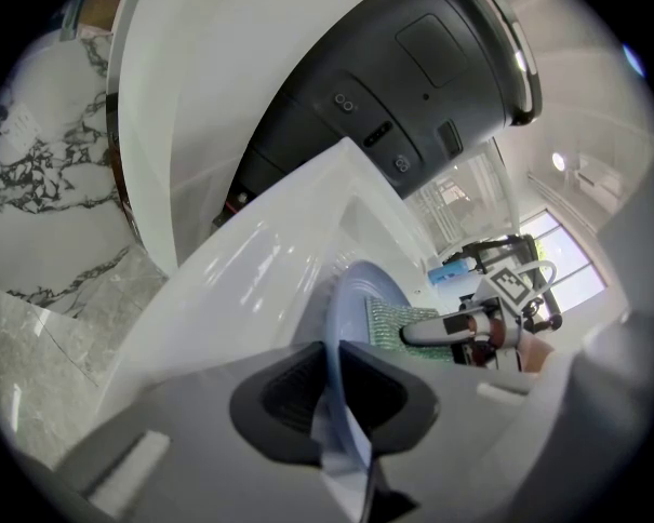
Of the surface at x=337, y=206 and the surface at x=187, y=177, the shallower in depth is the surface at x=337, y=206.
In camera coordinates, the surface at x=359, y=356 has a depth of 3.2 inches.
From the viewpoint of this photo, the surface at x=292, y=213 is 4.1 inches away.
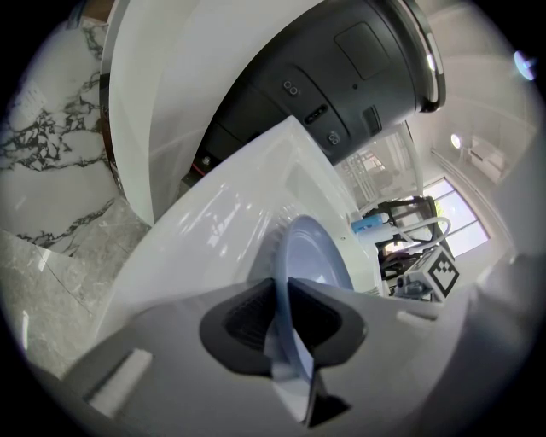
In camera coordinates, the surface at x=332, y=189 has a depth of 13.0 inches.
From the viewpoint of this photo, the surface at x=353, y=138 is 15.8 inches away.
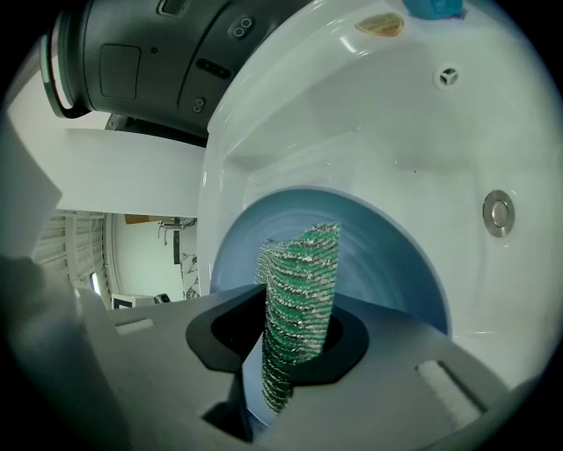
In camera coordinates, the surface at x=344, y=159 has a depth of 4.8 inches.
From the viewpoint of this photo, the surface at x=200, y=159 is 15.3 inches away.
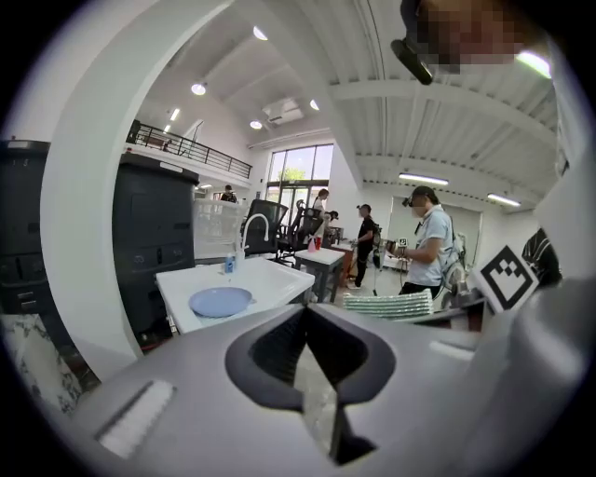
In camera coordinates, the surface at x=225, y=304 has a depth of 18.7 inches.
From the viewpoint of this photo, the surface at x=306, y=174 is 222.3 inches away.
